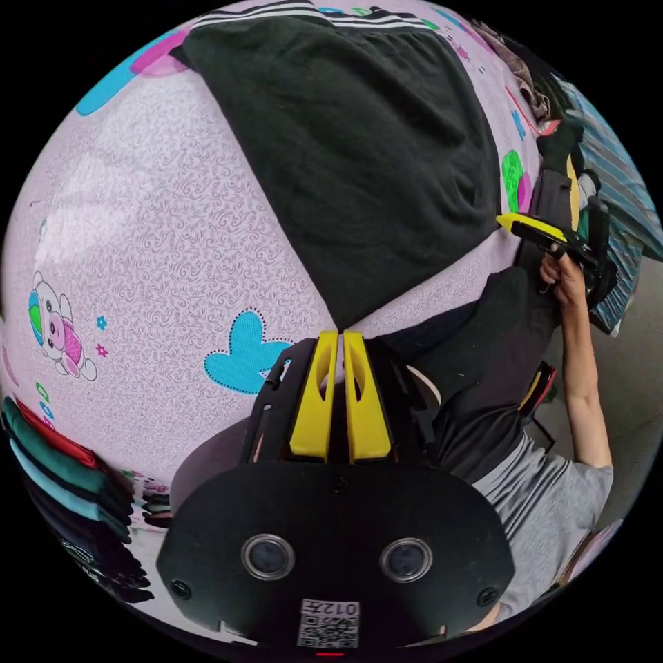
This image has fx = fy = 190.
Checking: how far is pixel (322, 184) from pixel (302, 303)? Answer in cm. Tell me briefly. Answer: The distance separating pixel (322, 184) and pixel (302, 303) is roughly 11.0 centimeters.
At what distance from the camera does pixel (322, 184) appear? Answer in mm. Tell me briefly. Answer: Looking through the camera, pixel (322, 184) is about 127 millimeters away.
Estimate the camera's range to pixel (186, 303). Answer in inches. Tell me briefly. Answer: The estimated depth of pixel (186, 303) from the camera is 5.5 inches.
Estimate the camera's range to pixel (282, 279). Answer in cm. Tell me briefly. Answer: From the lens, pixel (282, 279) is about 16.7 centimeters away.
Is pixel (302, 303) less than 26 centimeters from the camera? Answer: yes
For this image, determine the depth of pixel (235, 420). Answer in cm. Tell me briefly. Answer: Pixel (235, 420) has a depth from the camera of 23.0 centimeters.
